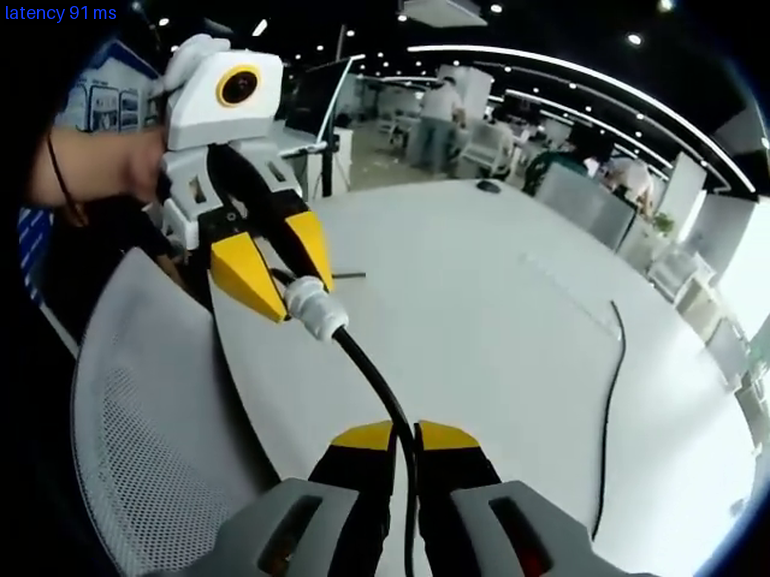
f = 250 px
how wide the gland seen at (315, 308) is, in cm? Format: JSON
{"estimate_cm": 1.9}
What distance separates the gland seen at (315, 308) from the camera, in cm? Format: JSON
{"estimate_cm": 11.2}
